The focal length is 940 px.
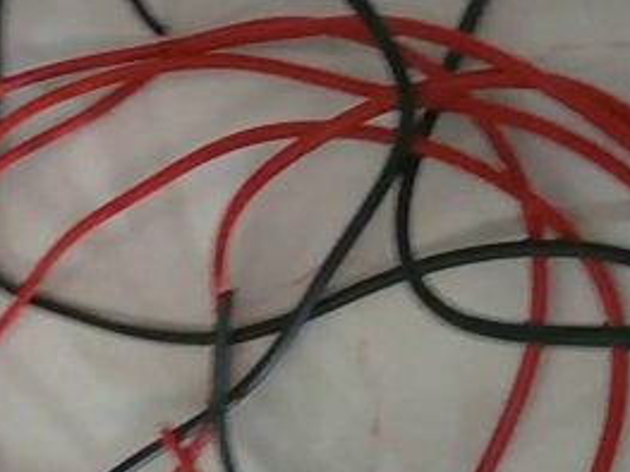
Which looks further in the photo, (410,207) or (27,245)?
(27,245)

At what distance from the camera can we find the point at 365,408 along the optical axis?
0.638 feet

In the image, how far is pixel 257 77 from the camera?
0.198m

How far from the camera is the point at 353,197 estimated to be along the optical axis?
0.627 feet

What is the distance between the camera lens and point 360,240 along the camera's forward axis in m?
0.191

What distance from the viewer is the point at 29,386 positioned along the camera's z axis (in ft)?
0.769

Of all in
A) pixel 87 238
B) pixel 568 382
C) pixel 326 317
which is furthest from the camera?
pixel 87 238

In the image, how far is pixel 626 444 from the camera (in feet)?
0.567

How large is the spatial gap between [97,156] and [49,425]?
0.070 m

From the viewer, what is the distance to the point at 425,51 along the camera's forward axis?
18.2 centimetres

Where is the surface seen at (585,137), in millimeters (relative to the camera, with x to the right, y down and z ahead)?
(48, -17, 171)

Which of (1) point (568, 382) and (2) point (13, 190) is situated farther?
(2) point (13, 190)

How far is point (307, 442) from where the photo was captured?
0.201 meters

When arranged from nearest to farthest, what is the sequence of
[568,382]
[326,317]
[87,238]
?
[568,382], [326,317], [87,238]

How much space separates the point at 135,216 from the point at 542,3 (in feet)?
0.328

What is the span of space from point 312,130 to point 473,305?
0.046 m

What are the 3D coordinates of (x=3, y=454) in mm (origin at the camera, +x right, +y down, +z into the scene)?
(-82, 57, 240)

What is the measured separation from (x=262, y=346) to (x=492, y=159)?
0.064 m

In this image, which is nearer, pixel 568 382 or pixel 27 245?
pixel 568 382

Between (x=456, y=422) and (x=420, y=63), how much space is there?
70 mm

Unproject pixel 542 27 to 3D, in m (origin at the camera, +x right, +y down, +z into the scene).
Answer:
(0.040, -0.037, 0.172)

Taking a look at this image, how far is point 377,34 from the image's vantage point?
177mm

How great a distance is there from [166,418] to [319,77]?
87 mm
